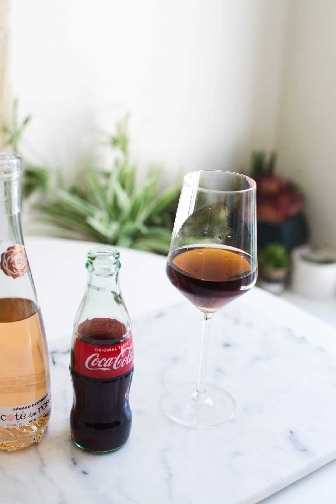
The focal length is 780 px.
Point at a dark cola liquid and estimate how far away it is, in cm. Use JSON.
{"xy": [100, 394], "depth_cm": 70.3}
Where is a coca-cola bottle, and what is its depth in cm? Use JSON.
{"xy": [102, 358], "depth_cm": 68.5}
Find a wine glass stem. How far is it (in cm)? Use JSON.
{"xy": [203, 359], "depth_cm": 78.3}
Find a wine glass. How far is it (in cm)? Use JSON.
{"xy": [210, 275], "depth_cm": 73.2}
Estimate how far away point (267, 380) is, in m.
0.840
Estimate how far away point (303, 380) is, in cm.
84.0
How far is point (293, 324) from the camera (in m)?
0.961
